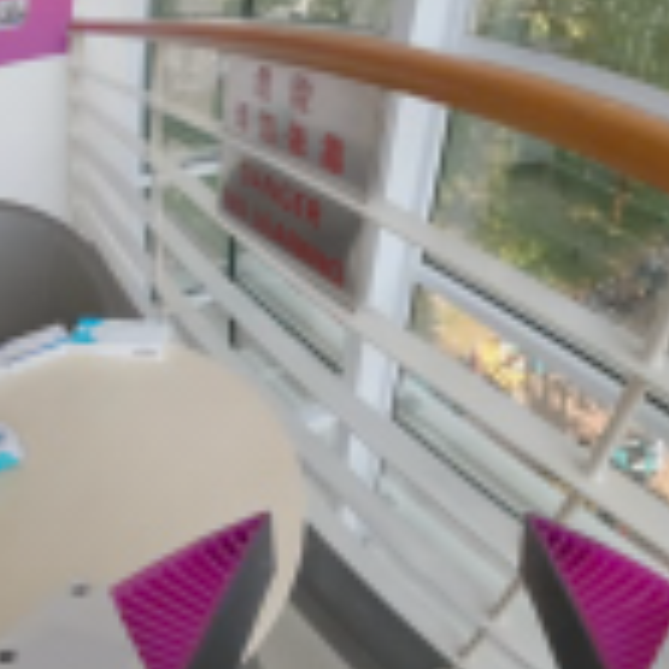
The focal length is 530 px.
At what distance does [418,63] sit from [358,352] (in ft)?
5.47

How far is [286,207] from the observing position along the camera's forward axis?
79.1 centimetres

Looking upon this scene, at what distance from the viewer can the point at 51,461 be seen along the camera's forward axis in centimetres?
57.5

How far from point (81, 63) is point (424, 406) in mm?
2245

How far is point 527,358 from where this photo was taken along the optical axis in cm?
177.4

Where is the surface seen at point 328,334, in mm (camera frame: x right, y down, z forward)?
(-35, -1, 2805)

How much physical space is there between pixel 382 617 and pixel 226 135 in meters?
1.05

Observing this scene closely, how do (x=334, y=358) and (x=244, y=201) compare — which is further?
(x=334, y=358)

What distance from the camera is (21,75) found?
1.83m

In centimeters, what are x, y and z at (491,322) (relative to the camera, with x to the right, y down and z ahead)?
(54.8, -4.2, 180.0)

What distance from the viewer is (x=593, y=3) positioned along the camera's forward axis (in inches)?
44.91

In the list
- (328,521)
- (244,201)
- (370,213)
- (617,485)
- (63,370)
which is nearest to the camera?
(617,485)

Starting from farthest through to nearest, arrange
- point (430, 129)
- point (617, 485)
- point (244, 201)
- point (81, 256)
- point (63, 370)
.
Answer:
point (430, 129)
point (81, 256)
point (244, 201)
point (63, 370)
point (617, 485)

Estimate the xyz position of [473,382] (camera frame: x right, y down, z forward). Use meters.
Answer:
(0.164, 0.058, 0.613)

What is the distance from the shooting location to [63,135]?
2135 millimetres

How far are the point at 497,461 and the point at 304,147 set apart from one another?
6.415ft

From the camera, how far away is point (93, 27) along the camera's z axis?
4.808 ft

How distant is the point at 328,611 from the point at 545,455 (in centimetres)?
90.5

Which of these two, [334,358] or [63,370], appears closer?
[63,370]

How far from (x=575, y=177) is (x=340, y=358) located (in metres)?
1.60

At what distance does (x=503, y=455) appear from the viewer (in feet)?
7.57

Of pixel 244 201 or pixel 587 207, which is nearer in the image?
pixel 244 201

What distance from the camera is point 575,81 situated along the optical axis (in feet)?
4.12
